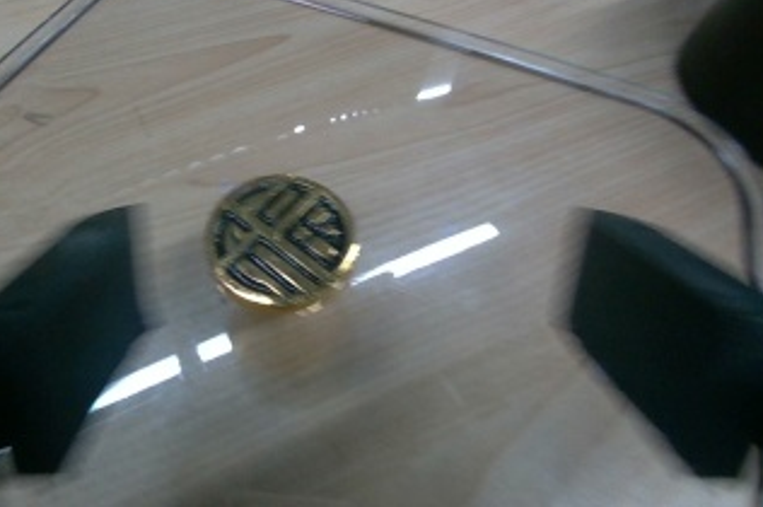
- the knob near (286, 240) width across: 1.3 inches
